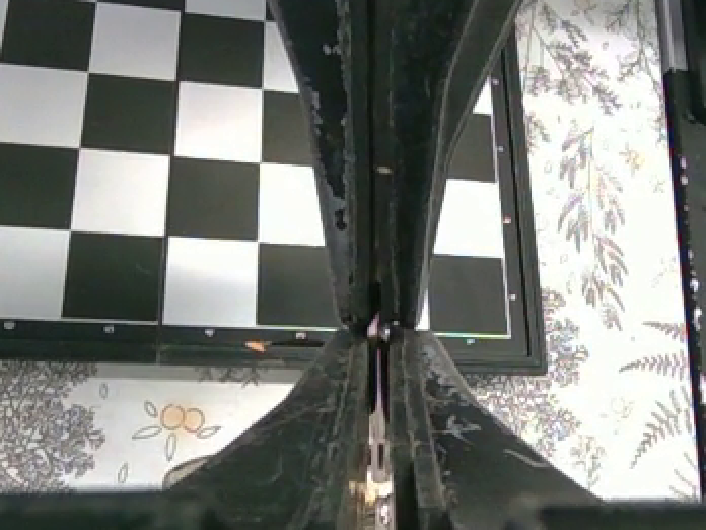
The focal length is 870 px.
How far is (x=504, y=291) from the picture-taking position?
37.3 centimetres

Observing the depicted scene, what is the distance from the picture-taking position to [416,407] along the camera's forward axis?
0.103 metres

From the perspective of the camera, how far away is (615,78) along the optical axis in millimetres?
451

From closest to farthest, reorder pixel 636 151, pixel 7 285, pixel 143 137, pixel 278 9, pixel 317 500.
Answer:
pixel 317 500 → pixel 278 9 → pixel 7 285 → pixel 143 137 → pixel 636 151

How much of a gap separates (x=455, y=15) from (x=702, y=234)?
36.0 cm

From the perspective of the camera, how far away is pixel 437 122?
11.6 cm

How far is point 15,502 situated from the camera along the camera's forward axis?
0.113 ft

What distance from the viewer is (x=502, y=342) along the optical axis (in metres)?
0.365

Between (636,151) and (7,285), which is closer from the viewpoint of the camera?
(7,285)

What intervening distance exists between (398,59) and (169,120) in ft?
0.892

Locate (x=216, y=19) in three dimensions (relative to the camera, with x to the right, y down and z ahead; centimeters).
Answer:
(-6.0, -11.0, 38.9)

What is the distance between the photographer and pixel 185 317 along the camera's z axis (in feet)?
1.120

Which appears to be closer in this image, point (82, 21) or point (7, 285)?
point (7, 285)

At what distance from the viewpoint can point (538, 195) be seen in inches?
16.39

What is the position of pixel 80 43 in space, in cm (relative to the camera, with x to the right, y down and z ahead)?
(-11.5, -9.4, 37.2)

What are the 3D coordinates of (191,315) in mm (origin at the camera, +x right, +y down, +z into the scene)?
(-62, 19, 342)

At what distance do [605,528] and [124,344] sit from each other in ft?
1.039

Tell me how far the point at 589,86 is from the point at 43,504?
1.460 ft

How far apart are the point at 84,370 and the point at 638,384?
9.43 inches

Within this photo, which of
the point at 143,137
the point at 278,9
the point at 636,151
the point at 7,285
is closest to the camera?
the point at 278,9

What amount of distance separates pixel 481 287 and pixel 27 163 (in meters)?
0.191

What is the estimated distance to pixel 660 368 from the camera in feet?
1.307

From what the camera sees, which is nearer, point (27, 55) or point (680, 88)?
point (27, 55)
